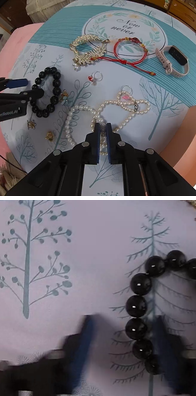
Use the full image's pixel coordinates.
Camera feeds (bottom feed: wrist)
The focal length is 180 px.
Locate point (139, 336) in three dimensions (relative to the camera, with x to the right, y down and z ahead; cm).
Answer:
(2.1, 2.1, 9.4)

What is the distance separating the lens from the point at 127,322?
0.318 feet

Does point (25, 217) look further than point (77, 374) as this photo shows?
Yes

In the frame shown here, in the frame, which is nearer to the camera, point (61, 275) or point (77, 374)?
point (77, 374)

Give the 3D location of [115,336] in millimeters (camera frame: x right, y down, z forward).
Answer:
(9, 22, 99)

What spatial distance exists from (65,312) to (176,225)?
83 mm

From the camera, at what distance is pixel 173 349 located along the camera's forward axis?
7.6cm

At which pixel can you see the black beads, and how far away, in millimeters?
(138, 306), 93 millimeters

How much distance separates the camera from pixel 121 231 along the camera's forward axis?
0.099 metres

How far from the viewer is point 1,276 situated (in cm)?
10.9

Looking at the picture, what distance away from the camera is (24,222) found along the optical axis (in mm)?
108

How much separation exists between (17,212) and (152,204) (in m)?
0.092

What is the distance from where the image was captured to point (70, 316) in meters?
0.103

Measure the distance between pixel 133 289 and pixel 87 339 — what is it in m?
0.036

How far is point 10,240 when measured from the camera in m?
0.109

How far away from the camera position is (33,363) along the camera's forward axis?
0.080m

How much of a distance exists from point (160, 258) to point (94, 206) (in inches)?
2.02
